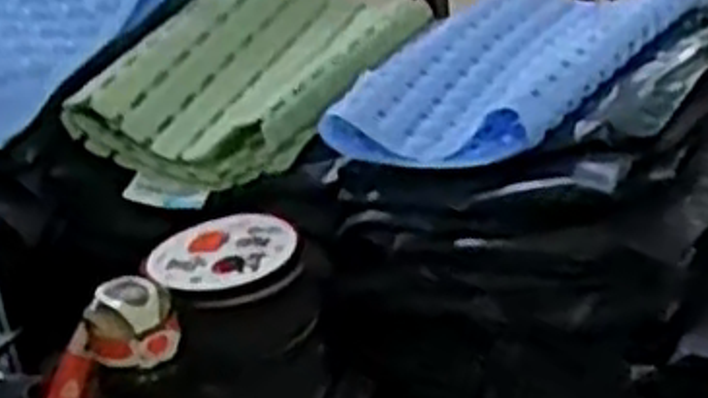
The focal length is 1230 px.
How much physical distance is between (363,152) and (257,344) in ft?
0.610

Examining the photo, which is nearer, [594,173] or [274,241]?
[594,173]

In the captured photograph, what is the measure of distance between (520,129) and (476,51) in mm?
184

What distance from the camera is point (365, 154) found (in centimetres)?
104.4

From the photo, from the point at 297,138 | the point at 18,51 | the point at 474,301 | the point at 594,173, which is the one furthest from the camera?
the point at 18,51

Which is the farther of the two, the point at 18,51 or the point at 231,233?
the point at 18,51

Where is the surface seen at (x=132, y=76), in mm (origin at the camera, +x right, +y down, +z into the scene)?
(-222, -123, 1239)

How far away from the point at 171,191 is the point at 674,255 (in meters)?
0.482

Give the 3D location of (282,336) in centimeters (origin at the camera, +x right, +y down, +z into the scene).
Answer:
(-6.1, 11.8, 104.8)

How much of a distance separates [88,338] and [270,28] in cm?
50.9

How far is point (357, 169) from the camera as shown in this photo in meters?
1.054

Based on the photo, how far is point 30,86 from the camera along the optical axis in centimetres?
127.2

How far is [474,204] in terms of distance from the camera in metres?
1.014

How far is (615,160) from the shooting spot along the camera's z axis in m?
0.913

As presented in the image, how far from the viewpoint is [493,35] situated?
120.2 cm

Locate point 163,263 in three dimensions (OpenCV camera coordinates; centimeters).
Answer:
(-16.4, 5.5, 106.1)

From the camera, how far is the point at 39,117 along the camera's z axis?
124.8cm

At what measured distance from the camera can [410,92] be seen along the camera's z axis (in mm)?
1090

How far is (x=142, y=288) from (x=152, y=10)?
49.3cm

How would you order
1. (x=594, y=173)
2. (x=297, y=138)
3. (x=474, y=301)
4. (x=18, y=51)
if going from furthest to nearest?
(x=18, y=51) > (x=297, y=138) > (x=474, y=301) > (x=594, y=173)

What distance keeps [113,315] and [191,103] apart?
35.2 centimetres

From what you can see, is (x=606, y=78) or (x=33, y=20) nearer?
(x=606, y=78)

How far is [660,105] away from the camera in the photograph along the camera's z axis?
96.5cm
